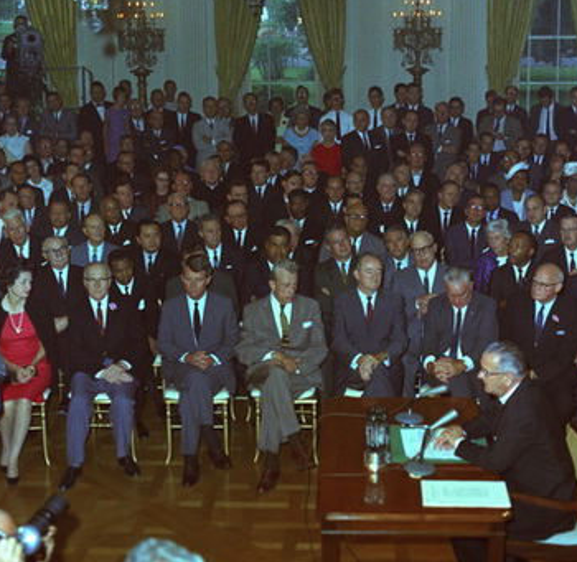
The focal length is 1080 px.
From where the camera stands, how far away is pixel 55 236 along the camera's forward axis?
767 centimetres

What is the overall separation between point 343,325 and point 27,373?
1.98 m

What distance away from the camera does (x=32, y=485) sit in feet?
21.3

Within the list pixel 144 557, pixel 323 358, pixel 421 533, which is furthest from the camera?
pixel 323 358

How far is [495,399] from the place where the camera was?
17.7ft

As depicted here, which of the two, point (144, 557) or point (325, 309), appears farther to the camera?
point (325, 309)

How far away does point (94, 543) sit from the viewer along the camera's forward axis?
5.72 m

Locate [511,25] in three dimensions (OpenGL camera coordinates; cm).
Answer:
(308, 352, -1467)

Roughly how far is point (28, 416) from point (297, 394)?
5.39ft

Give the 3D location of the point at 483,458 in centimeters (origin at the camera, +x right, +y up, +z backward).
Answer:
(88, -80, -488)

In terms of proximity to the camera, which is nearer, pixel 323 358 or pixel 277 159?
pixel 323 358

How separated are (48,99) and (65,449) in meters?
6.76

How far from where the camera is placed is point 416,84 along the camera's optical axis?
13554 mm

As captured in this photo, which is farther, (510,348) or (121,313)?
(121,313)

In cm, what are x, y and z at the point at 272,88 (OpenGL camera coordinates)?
(-22, 276, -1534)

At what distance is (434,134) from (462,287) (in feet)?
19.4

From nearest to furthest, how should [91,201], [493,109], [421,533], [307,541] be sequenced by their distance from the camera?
[421,533], [307,541], [91,201], [493,109]

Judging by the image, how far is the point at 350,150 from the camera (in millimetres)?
11357

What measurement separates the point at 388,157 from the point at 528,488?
269 inches

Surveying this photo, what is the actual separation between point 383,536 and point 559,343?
257 cm

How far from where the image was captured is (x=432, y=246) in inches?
284

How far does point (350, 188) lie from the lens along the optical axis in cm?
918

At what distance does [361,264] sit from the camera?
681cm
